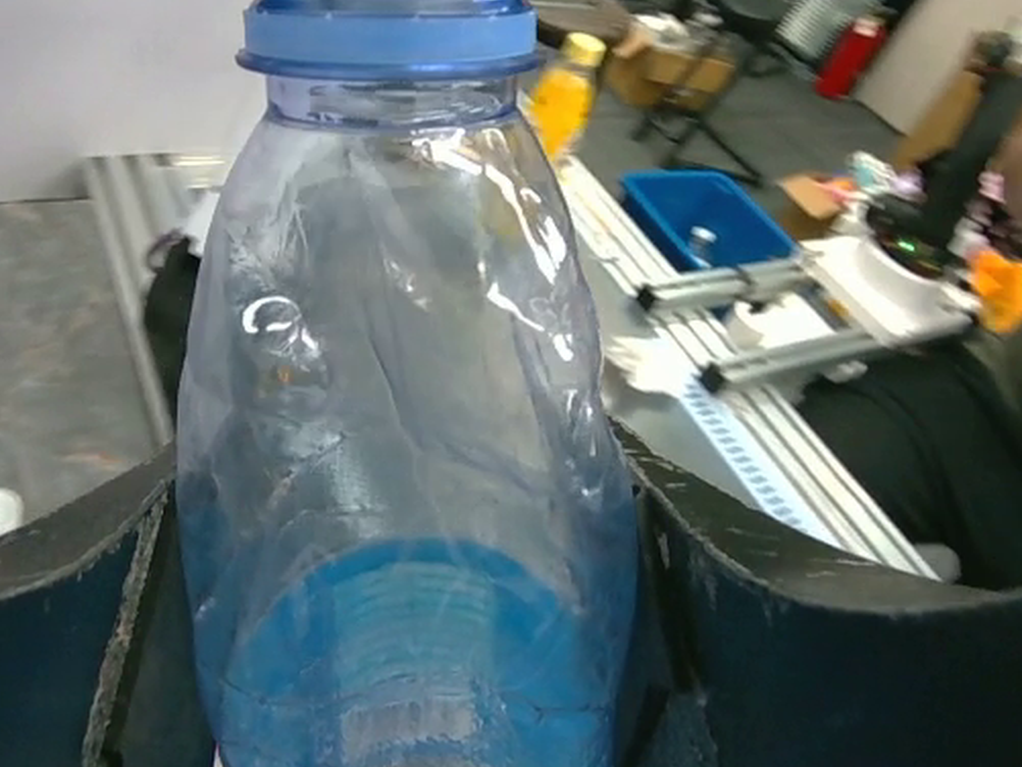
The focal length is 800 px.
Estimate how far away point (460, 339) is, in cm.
8.6
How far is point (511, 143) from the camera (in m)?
0.092
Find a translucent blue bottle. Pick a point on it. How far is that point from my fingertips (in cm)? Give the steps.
Where the fingertips would meet: pixel (411, 402), depth ≈ 14.9 cm
Translucent blue bottle: pixel (404, 484), depth ≈ 8.5 cm
Ahead = object depth - fingertip depth = 8.5 - 14.9 = -6.4 cm
Right of the fingertips ≈ 0.0 cm
Down from the fingertips ≈ 0.1 cm
Total distance = sqrt(ahead^2 + right^2 + down^2) = sqrt((-6.4)^2 + 0.0^2 + 0.1^2) = 6.4 cm
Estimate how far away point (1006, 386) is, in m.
0.889
